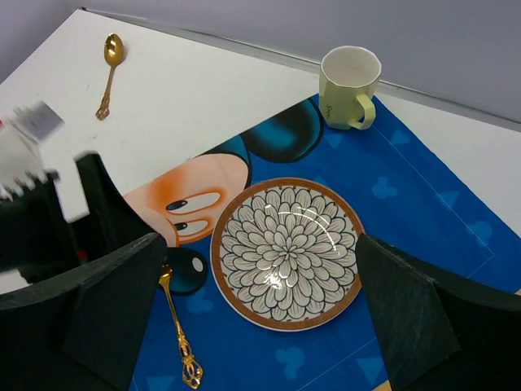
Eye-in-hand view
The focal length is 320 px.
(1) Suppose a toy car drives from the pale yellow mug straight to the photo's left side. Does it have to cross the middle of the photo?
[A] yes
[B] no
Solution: A
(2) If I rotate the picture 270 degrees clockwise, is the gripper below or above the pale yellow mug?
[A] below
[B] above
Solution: A
